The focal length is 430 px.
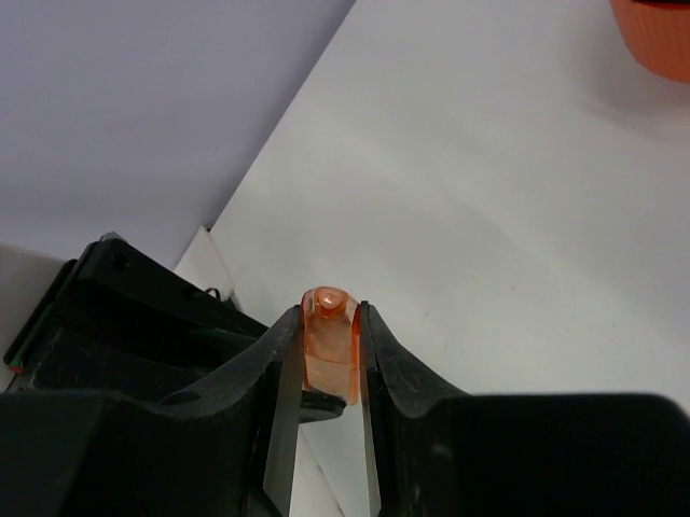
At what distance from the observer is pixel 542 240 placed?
0.339 m

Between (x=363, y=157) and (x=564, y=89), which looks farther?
(x=363, y=157)

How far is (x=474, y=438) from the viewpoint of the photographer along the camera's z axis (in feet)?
0.104

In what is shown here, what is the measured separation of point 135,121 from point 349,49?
1.047 feet

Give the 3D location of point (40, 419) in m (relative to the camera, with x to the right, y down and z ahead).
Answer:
(-0.024, 0.012, 0.033)

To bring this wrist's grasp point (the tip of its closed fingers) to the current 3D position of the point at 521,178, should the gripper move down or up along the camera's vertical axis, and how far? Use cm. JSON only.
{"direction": "up", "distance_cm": 9.1}

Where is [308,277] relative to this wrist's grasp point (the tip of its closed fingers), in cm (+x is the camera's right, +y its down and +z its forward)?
(-4.1, 0.0, 36.9)

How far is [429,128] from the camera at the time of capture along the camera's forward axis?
1.487ft

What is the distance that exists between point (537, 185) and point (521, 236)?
45 mm

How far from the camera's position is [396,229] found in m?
0.445

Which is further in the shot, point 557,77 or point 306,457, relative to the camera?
point 306,457

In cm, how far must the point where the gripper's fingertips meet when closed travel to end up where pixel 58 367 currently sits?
10.2

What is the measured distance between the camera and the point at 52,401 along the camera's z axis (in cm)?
3.4

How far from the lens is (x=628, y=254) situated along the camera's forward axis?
29.5 centimetres

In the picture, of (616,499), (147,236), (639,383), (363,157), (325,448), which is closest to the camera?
(616,499)

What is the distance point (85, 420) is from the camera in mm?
33

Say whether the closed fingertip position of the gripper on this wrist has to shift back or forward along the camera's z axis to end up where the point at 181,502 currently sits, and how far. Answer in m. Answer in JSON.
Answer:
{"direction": "back", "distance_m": 0.098}

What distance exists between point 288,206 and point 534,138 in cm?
32.9

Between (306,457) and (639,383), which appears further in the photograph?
(306,457)

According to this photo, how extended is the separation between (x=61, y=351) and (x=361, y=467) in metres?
0.310

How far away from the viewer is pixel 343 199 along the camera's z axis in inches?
20.23

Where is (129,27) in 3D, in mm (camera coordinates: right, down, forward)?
(-275, -297, 533)

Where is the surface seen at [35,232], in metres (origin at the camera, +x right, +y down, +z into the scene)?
(-0.459, -0.044, 0.619)

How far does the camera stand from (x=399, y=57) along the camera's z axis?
51.7 cm

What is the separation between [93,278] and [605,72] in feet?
1.278

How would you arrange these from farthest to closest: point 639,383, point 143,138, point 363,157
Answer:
point 143,138 → point 363,157 → point 639,383

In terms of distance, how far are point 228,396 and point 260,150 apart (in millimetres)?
684
